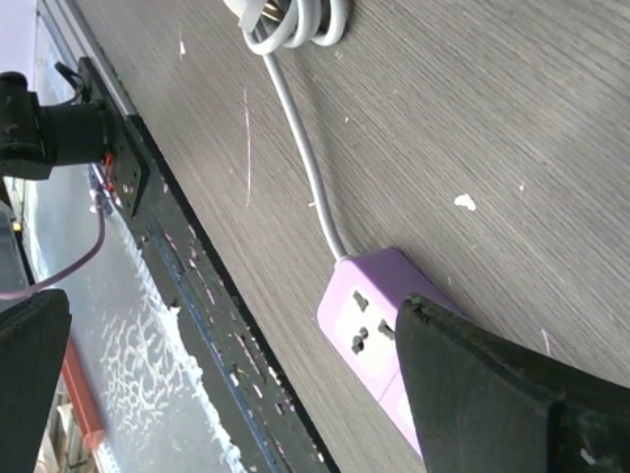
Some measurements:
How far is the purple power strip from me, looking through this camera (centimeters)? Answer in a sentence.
From where the picture was taken, the purple power strip is about 26.0 cm away.
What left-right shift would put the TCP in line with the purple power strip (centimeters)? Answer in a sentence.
Measured sideways from the fingers, the position of the purple power strip is 6.5 cm to the right.
